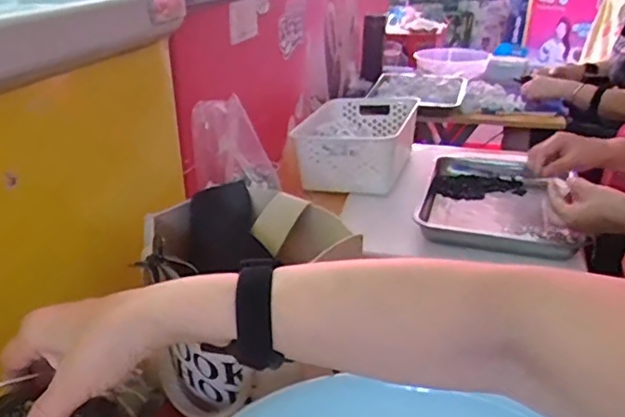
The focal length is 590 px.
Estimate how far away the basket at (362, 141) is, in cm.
121.2
